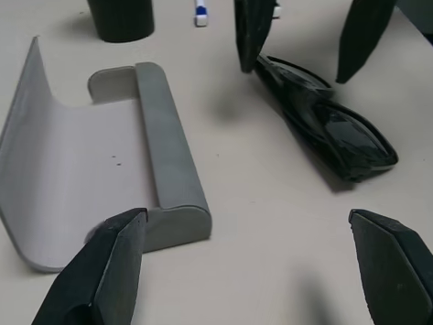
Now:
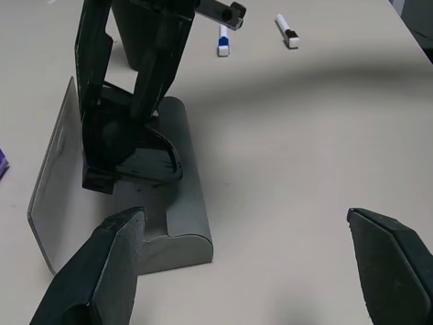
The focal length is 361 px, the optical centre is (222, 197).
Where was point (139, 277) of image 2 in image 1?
hidden
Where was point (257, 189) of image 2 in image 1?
[253, 158]
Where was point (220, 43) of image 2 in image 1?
[197, 12]
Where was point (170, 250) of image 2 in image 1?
[163, 225]
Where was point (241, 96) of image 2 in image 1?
[224, 64]
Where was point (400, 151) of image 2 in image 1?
[400, 115]
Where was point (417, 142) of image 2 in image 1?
[417, 106]
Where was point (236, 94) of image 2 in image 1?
[219, 63]
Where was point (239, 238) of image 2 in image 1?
[238, 210]
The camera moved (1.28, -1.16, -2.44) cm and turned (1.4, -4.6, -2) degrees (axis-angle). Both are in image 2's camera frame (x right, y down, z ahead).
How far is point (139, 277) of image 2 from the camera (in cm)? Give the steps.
In image 1: hidden, so can't triangulate
Depth by eye ≈ 19.2 cm
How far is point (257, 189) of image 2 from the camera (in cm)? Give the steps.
In image 1: (253, 158)
Lens distortion: small
Corrected for the turn = (253, 158) rotated by (-1.4, 4.6, 2) degrees = (284, 168)
Shift in x = 284 - 257 = 27 px
Pixels from centre = 284 - 222 = 62 px
Depth = (focal length * move right - pixels from centre * move ahead) / shift = (361 * 1.28 - 62 * (-2.44)) / 27 = (462.08 - (-151.28)) / 27 = 613.36 / 27 = 22.7 cm
